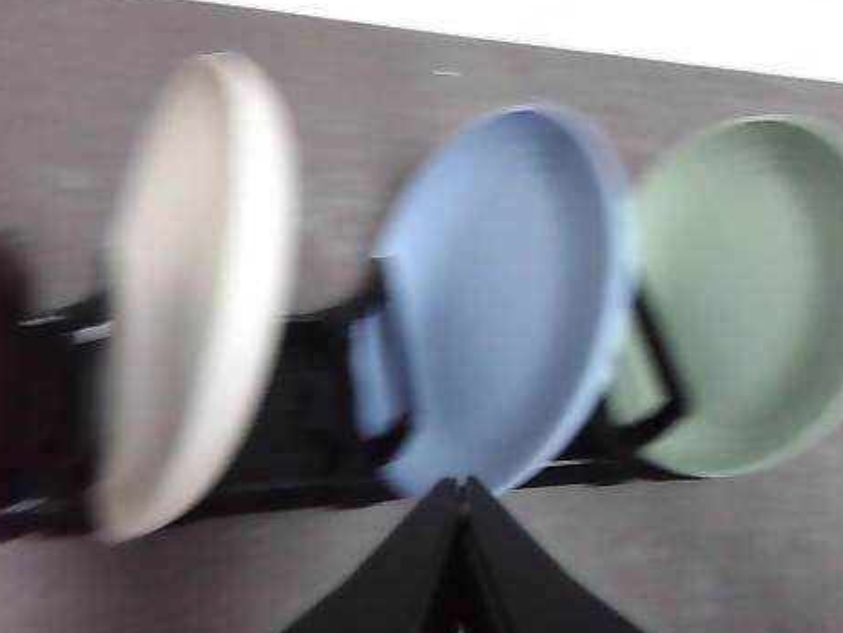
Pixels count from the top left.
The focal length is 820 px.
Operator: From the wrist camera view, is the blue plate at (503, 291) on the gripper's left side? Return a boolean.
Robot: False
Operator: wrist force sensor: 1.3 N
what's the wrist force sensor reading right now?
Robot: the wrist force sensor reads 1.3 N.
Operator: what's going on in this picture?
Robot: a blurry close-up of a few coloured plates standing in a black rack on a greyish surface, with a dark gripper at the bottom edge.
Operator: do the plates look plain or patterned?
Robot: plain, no pattern visible
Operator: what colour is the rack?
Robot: black
